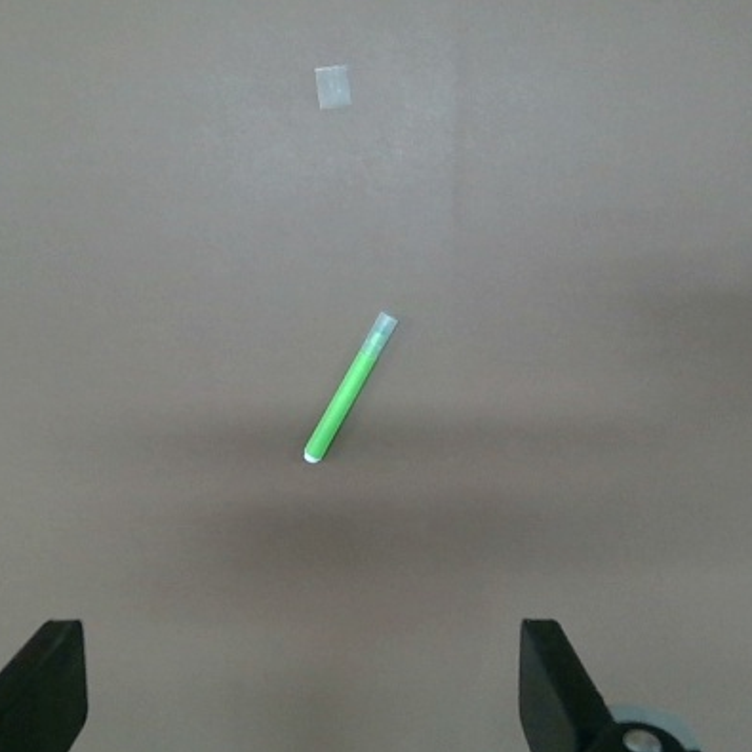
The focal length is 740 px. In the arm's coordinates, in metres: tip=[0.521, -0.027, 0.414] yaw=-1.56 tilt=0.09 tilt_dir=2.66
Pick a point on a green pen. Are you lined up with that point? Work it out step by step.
Green pen: pixel (355, 377)
Spot straight below the gripper: (361, 344)
Offset right in the picture ≈ -0.005 m
Offset up in the picture ≈ -0.026 m
Picture right, in the arm's axes = (cos(yaw), sin(yaw)) = (cos(-1.56), sin(-1.56)) = (0.011, -1.000)
Picture up, in the arm's axes = (-sin(yaw), cos(yaw)) = (1.000, 0.011)
Move = offset right · picture right + offset up · picture up = -0.005 · (0.011, -1.000) + (-0.026) · (1.000, 0.011) = (-0.026, 0.005) m
Target = tip + move = (0.521, -0.027) + (-0.026, 0.005) = (0.495, -0.022) m
Length of the move = √((-0.026)² + 0.005²) = 0.026 m
Lined up (within 0.02 m)? 0.026 ≥ 0.02, so no
